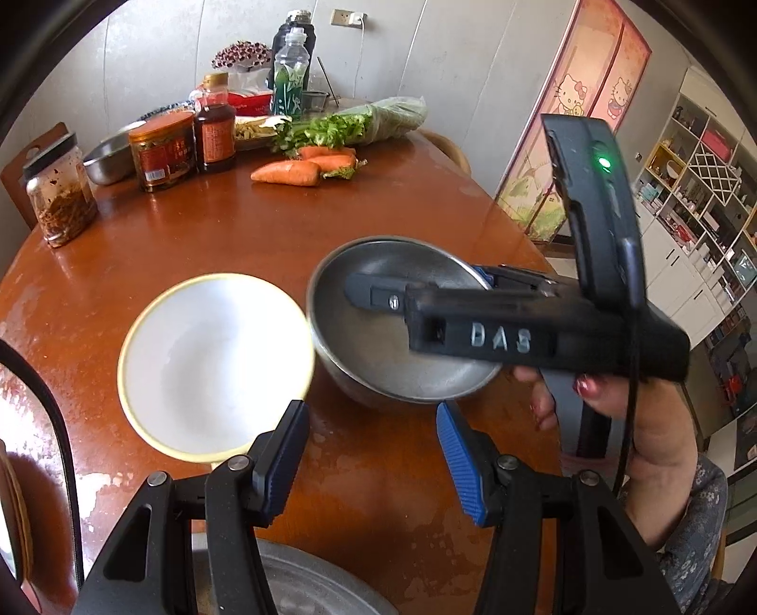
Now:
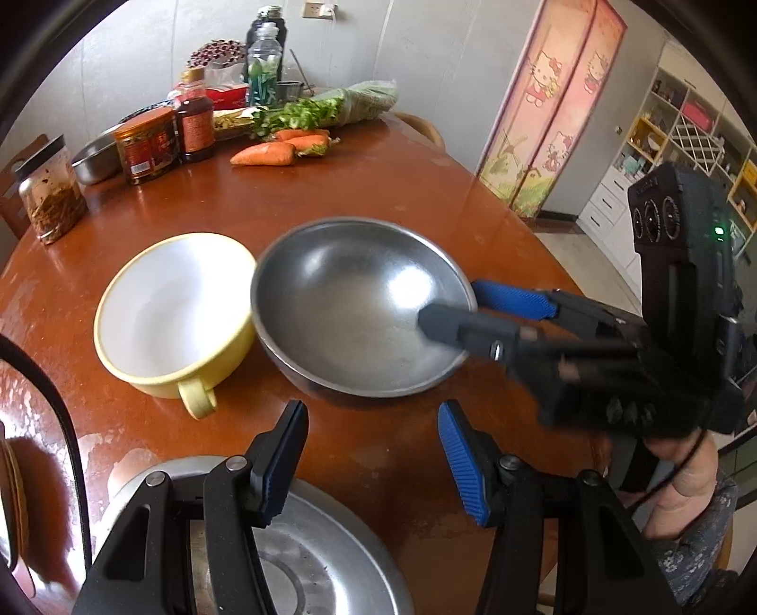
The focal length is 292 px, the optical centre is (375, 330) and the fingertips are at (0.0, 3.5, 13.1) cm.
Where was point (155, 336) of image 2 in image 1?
[183, 383]
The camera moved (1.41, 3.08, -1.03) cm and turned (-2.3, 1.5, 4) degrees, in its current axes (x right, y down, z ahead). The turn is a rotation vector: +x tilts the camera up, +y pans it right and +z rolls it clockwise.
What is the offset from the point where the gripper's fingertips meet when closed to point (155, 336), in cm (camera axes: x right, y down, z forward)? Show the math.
Match in image 1: (183, 383)
Lens distortion: too large to triangulate
Depth ~ 14.7 cm
Right of the camera ~ -14.0 cm
Down from the camera ~ 0.4 cm
From the fingertips = (right, down, depth) - fingertips = (-14.0, 0.4, 14.7) - (0.0, 3.5, 13.1) = (-14.0, -3.1, 1.6) cm
Between the fingers? no
